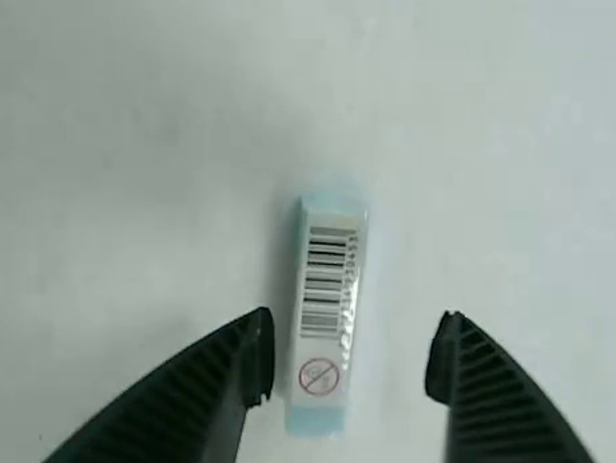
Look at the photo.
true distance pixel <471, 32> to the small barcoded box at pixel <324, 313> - 8.1 cm
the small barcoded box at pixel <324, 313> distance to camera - 16.2 cm
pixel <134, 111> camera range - 15.8 cm
